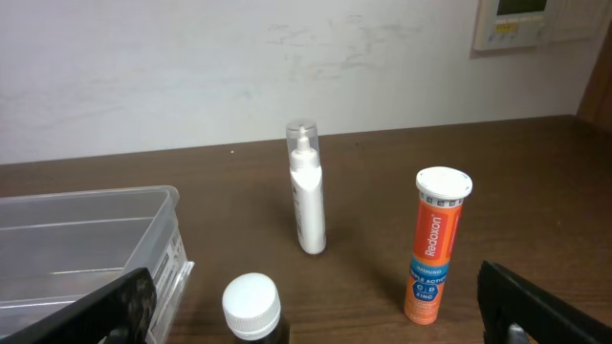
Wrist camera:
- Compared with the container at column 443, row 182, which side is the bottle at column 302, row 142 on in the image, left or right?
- Left.
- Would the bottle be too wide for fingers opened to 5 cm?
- No.
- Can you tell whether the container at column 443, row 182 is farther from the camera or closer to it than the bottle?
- Closer.
